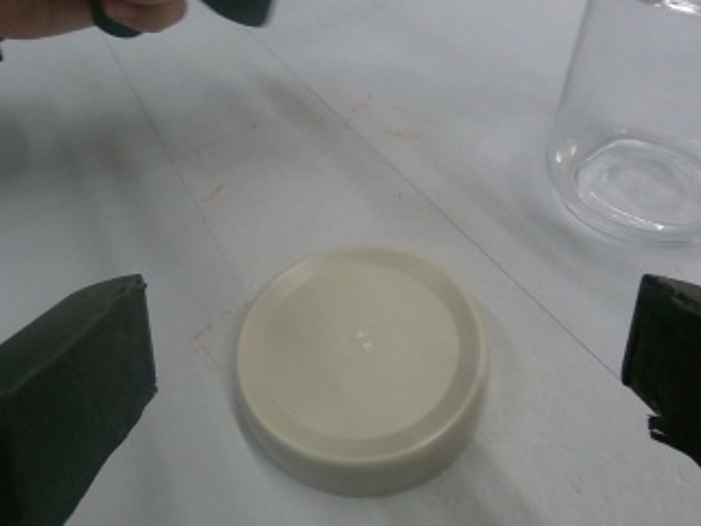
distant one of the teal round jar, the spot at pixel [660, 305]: not in this picture
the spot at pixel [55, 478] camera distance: 60 mm
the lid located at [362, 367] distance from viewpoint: 147 mm
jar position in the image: [669, 141]
